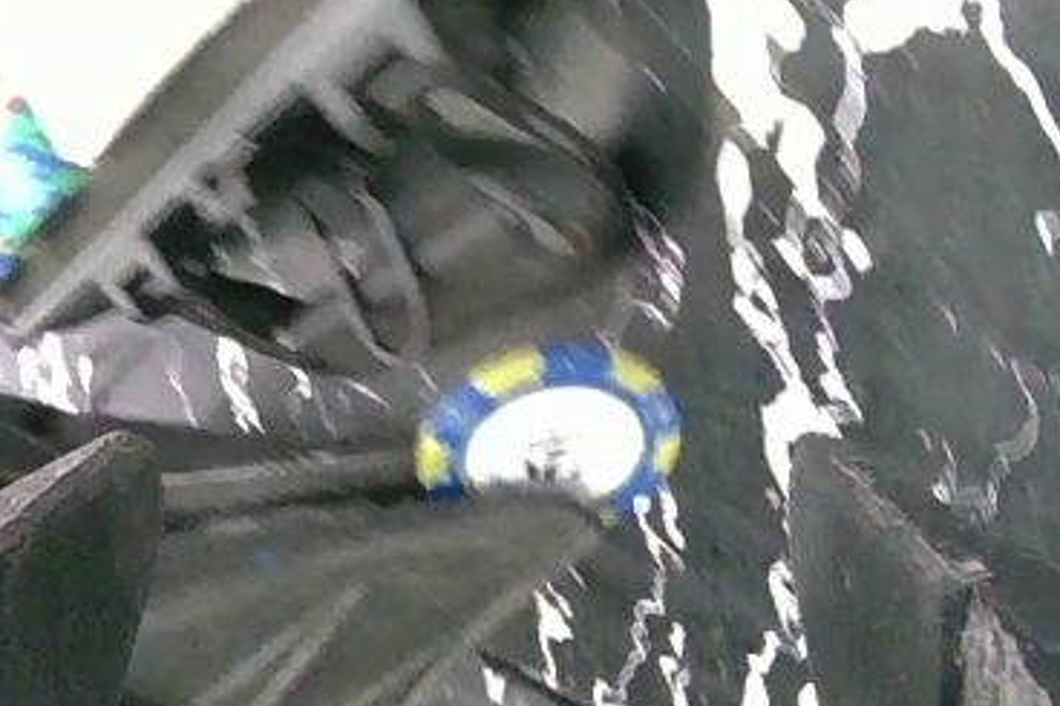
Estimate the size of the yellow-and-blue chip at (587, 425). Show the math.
True size ≈ 3.9 cm
Edge pixels: (426, 412), (682, 433)
Size in the image = √((682 − 426)² + (433 − 412)²) = 257 px
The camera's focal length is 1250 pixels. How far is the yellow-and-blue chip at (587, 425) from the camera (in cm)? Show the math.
Distance = focal length × true size ÷ size in the image = 1250 × 3.9 ÷ 257 = 19.0 cm
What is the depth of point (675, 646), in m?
0.299
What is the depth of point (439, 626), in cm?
19.3
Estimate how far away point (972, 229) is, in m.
0.207
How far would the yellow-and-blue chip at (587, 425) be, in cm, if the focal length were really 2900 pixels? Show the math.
Distance = focal length × true size ÷ size in the image = 2900 × 3.9 ÷ 257 = 44.0 cm
